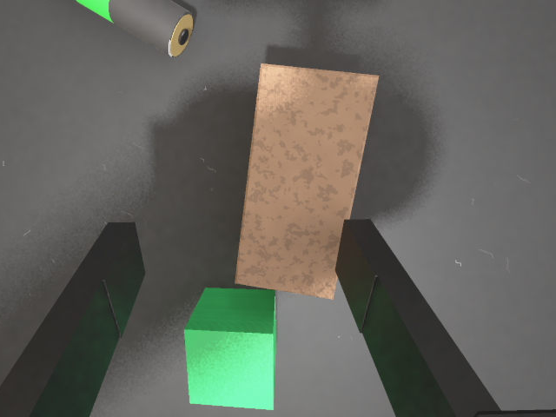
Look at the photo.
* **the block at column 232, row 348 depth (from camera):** 12.5 centimetres
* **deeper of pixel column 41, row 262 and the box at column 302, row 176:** pixel column 41, row 262
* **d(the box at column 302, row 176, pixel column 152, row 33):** 7.9 centimetres
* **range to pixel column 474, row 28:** 13.1 centimetres
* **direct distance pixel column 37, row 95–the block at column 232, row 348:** 14.5 centimetres
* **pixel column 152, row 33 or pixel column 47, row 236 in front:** pixel column 152, row 33
